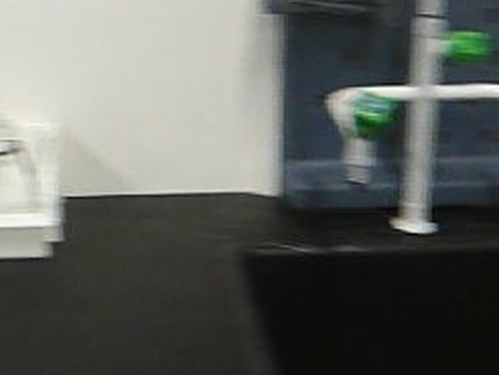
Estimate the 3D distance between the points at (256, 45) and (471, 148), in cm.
35.7
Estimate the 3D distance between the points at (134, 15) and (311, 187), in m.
0.34
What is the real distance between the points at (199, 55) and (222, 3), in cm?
7.8
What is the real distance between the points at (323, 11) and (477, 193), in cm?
33.1
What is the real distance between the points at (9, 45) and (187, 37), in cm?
24.4
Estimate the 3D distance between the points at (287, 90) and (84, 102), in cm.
28.4
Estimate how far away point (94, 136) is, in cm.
142.5
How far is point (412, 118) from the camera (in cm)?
142.0
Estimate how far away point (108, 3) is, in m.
1.34
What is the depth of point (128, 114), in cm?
141.8
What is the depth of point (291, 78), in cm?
138.1
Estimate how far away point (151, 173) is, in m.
1.46
